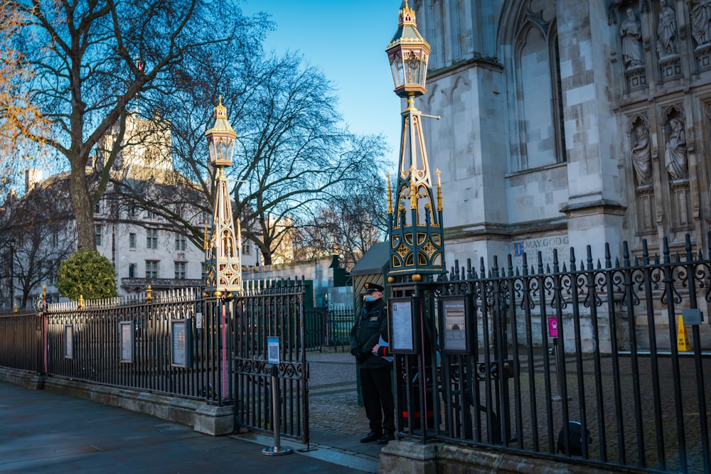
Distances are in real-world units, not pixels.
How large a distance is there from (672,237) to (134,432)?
13.3 m

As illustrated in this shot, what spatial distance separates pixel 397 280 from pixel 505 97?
14.8 metres

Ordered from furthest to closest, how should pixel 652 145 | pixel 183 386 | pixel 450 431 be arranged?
pixel 652 145
pixel 183 386
pixel 450 431

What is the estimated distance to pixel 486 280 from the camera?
633cm

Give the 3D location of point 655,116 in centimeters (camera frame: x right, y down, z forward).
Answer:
(763, -307, 1694)

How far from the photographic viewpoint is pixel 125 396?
493 inches

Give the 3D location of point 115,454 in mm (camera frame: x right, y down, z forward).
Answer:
(-3005, 2724, 8352)

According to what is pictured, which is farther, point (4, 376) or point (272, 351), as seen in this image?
point (4, 376)

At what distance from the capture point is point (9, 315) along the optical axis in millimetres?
19391

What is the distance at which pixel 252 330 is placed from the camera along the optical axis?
959 centimetres

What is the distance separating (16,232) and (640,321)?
1147 inches

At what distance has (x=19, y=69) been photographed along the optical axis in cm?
1645

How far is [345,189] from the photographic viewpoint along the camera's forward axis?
31.9 meters

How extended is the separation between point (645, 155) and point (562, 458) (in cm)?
1361

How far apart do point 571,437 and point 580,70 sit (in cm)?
1409

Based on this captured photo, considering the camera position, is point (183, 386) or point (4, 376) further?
point (4, 376)

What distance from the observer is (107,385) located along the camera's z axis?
13.5 metres

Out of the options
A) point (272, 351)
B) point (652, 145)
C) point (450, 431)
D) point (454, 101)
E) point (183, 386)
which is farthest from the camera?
point (454, 101)

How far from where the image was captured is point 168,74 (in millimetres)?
22766

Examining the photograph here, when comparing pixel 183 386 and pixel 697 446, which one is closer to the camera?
pixel 697 446

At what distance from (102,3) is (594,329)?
849 inches

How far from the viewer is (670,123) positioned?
16812 millimetres

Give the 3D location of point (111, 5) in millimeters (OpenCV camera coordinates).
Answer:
(-7776, -7401, 21297)
